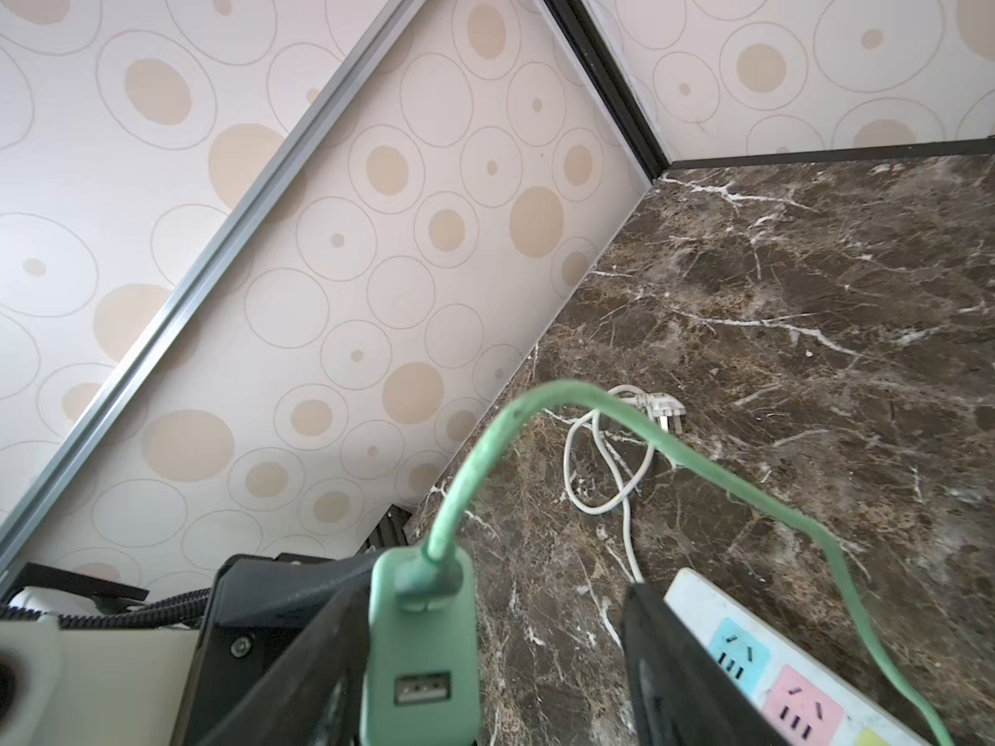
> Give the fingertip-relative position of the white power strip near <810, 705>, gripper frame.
right by 19.4 cm; down by 20.2 cm; forward by 8.4 cm
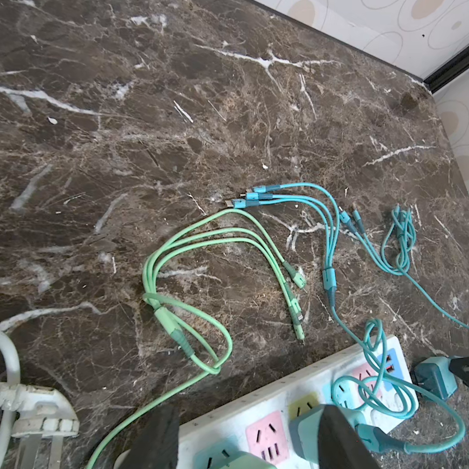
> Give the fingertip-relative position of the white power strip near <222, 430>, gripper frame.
left by 1.8 cm; down by 11.6 cm; forward by 7.6 cm
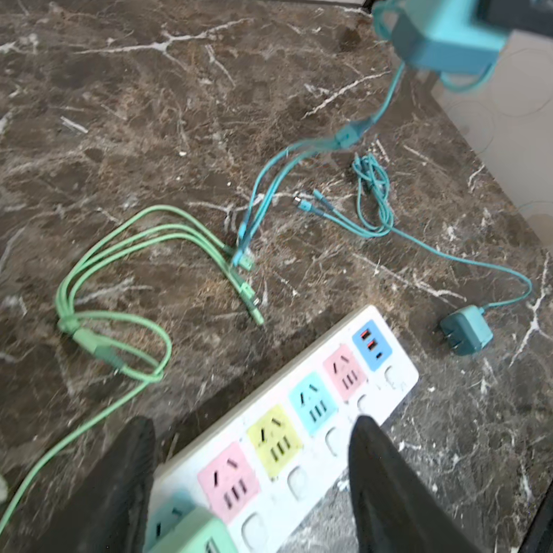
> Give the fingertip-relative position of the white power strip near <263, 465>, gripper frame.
right by 0.9 cm; down by 15.8 cm; forward by 9.0 cm
